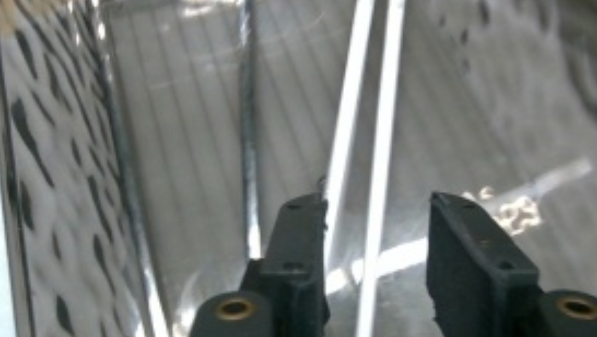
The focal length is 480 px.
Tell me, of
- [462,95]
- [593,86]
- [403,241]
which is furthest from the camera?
[462,95]

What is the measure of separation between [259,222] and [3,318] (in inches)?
3.73

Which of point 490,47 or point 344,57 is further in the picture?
point 344,57

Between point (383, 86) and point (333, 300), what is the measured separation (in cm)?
9.1

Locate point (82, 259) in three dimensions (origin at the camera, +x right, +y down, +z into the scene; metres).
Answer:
(-0.058, 0.025, 0.131)

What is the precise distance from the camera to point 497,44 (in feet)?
0.560

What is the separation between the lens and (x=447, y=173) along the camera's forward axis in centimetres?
18.2

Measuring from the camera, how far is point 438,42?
20.9 centimetres

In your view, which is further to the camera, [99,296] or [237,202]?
[237,202]

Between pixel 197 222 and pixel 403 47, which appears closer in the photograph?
pixel 197 222

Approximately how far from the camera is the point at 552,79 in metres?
0.146

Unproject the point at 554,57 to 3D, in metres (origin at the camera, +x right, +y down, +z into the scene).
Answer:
(0.079, -0.034, 0.142)

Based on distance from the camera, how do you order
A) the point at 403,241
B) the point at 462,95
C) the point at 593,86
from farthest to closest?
1. the point at 462,95
2. the point at 403,241
3. the point at 593,86

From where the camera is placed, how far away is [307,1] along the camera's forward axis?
227 mm

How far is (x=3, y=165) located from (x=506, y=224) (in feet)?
0.515

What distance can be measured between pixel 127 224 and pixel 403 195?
10.4cm

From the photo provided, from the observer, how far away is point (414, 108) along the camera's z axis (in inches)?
7.72

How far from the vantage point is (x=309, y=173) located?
0.614 ft

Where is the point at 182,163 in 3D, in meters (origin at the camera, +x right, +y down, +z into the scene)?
(-0.045, -0.002, 0.194)

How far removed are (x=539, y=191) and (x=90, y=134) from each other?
16.6 cm

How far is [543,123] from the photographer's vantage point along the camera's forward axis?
156 mm

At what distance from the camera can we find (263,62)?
8.39 inches

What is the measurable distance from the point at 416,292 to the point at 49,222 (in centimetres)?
11.5
